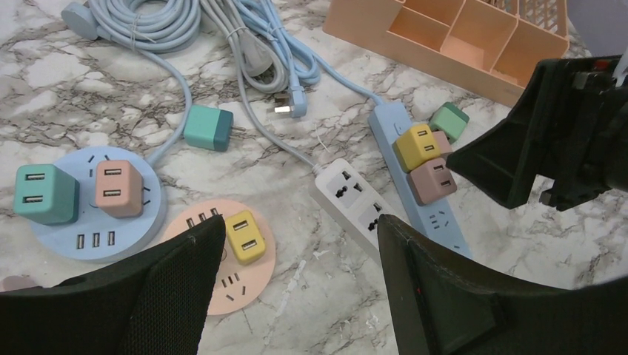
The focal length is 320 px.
Is the white power strip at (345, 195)'s center x pixel coordinate greater than the teal plug at (47, 186)'s?
(A) yes
(B) no
A
Would pushing the teal plug at (47, 186) away from the white power strip send it rightward in this image?
(A) yes
(B) no
B
Would telling the robot to swing its gripper rightward in the camera frame send it away from it or toward it, with respect to the yellow plug at (245, 237)?
(A) away from it
(B) toward it
A
